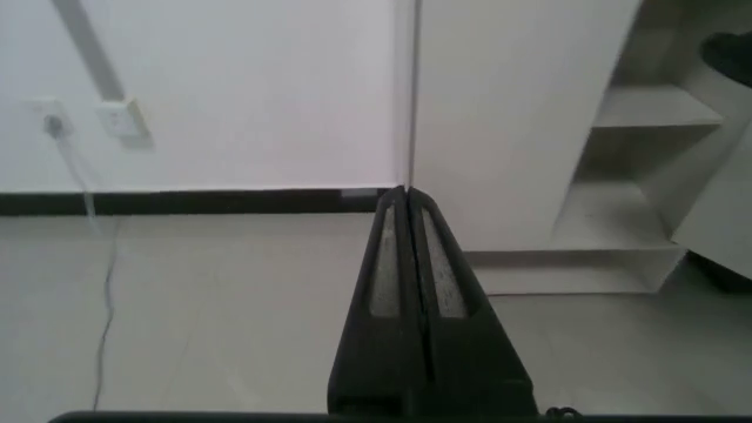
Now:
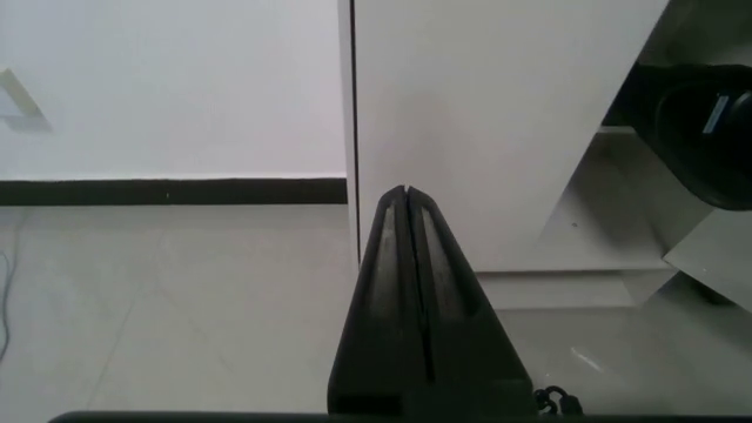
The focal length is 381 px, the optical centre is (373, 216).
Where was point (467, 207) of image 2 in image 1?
[498, 187]
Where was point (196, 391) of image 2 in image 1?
[270, 358]
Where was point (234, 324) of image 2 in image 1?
[299, 306]
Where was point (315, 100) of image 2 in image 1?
[368, 119]
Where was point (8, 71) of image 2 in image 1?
[134, 100]
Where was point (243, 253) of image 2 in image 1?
[304, 250]
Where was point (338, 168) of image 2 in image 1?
[383, 179]
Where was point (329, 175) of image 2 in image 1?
[375, 185]
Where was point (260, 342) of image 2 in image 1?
[322, 319]
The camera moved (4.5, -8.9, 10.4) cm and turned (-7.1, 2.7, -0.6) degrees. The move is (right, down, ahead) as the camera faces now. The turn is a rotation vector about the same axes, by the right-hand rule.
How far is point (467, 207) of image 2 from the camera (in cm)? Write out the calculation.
Same point in image 1: (498, 187)
Lens distortion: small
With the camera's turn undone = (498, 187) rotated by (7.1, -2.7, 0.6) degrees = (481, 141)
Parallax in y = 141 - 207 = -66 px
Pixels from centre = 141 - 216 = -75 px
Depth = (focal length * move down - pixels from centre * move ahead) / parallax = (381 * (-8.9) - (-75) * 10.4) / (-66) = (-3390.9 - (-780)) / (-66) = -2610.9 / (-66) = 39.6 cm
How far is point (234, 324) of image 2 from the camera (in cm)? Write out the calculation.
Same point in image 1: (299, 306)
Lens distortion: small
With the camera's turn undone = (299, 306) rotated by (7.1, -2.7, 0.6) degrees = (281, 257)
Parallax in y = 257 - 324 = -67 px
Pixels from centre = 257 - 216 = 41 px
Depth = (focal length * move down - pixels from centre * move ahead) / parallax = (381 * (-8.9) - 41 * 10.4) / (-67) = (-3390.9 - 426.4) / (-67) = -3817.3 / (-67) = 57.0 cm
